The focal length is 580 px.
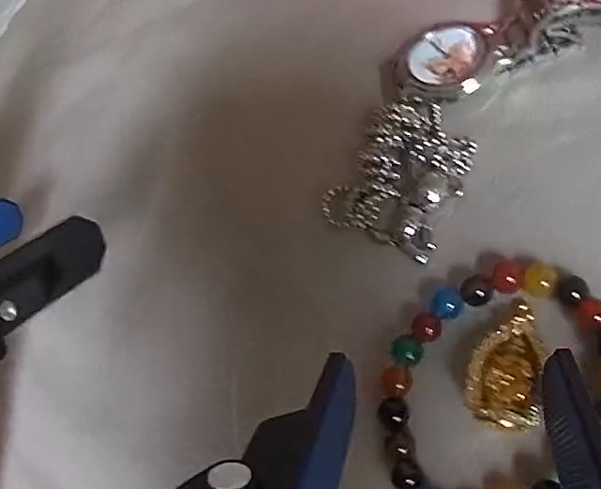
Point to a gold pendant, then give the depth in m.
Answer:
(505, 377), 0.122 m

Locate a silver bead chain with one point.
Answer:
(402, 180)

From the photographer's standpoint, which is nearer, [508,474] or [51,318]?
[508,474]

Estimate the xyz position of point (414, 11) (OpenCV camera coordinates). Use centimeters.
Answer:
(3.7, -8.1, 18.6)

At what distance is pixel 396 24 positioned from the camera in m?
0.188

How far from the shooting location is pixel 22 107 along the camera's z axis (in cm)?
38.3

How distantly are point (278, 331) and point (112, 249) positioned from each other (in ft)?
0.336

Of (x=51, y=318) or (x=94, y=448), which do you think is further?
(x=51, y=318)

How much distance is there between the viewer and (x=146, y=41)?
11.54 inches

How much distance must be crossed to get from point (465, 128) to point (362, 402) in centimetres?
8.1

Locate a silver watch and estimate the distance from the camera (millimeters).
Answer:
(449, 58), 159 millimeters

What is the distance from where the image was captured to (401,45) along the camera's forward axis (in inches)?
7.18

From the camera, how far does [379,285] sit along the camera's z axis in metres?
0.155

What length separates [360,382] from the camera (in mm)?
148

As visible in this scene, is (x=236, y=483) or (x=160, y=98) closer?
(x=236, y=483)

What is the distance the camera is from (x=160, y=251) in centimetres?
21.6

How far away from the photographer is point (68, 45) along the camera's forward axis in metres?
0.370

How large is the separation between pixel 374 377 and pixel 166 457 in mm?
82

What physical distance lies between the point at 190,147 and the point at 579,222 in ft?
0.509

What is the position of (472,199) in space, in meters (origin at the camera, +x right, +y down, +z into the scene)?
(0.045, -0.012, 0.147)
